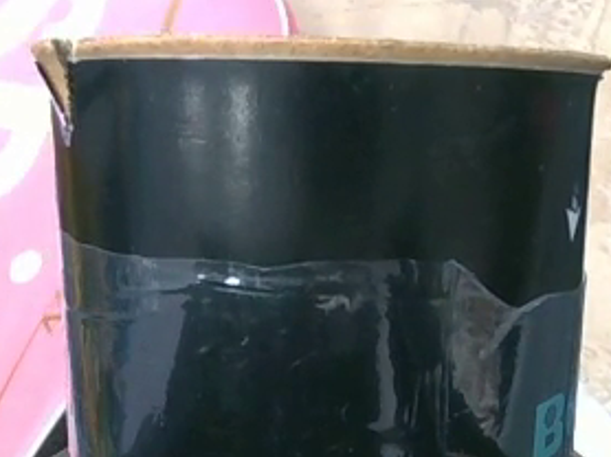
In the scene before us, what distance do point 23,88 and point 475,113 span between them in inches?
18.39

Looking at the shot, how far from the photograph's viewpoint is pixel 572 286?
0.315 feet

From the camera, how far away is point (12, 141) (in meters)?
0.495

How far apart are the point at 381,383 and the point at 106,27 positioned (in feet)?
1.530

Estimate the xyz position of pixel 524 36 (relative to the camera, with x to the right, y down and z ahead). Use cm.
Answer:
(12.4, -10.8, 48.6)

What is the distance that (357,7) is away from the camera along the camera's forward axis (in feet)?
1.736

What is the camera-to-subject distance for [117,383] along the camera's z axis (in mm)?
91

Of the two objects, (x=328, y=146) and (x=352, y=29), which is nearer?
(x=328, y=146)

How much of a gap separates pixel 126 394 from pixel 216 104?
3.2cm

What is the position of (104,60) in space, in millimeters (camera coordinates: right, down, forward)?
(-19, -16, 86)

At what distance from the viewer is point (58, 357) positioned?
401 millimetres

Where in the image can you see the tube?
[319,286]

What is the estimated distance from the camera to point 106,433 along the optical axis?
9.4 centimetres

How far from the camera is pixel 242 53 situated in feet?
0.262

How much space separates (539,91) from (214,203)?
0.112 ft

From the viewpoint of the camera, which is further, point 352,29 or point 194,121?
point 352,29

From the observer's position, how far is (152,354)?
8.7cm
